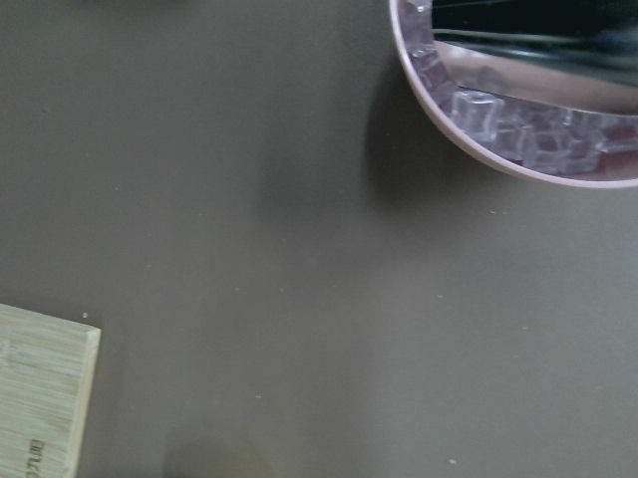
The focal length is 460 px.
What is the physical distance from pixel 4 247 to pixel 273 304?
0.217m

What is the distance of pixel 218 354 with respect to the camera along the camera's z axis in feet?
1.110

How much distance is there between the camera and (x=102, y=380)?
34.6cm

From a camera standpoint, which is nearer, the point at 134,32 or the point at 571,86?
the point at 571,86

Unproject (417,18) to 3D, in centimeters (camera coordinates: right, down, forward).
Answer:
(5.5, -12.5, 26.3)

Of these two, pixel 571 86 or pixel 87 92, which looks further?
pixel 87 92

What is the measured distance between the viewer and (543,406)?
1.036 ft

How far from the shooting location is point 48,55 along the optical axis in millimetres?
359

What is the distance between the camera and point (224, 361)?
0.338 metres

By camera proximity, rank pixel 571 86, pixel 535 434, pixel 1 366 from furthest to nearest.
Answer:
pixel 1 366, pixel 535 434, pixel 571 86

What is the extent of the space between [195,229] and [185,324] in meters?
0.071

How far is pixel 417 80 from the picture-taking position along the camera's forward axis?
23.8 centimetres

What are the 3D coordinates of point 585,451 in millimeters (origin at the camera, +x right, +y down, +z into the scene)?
(181, 146, 312)

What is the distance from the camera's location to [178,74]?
0.348 m

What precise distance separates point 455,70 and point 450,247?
0.122 metres

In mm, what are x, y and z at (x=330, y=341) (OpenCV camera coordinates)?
(7, 74, 331)

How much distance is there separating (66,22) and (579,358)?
45.4 centimetres

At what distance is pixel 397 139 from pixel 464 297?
12.1 cm

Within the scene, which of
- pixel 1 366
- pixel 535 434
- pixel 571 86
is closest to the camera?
pixel 571 86

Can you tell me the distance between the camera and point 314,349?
332mm

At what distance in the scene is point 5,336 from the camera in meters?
0.339

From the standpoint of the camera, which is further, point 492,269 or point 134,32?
point 134,32

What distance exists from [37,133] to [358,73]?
0.252 metres
